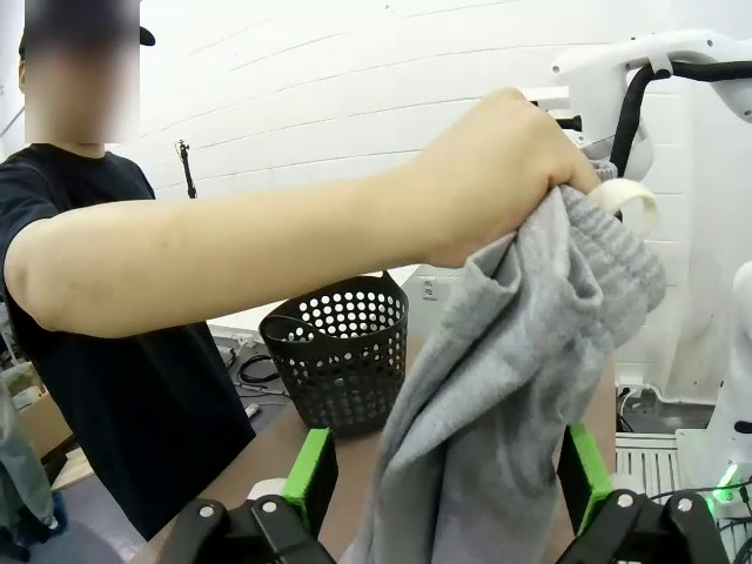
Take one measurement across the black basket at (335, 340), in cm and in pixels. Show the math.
Actual span ≈ 20.4 cm
Opposite edges: (284, 382), (406, 338)
Span in pixels = √((406 - 284)² + (382 - 338)²) = 130 px
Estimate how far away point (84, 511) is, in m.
1.516
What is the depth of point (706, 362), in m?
1.463
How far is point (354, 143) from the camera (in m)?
1.851
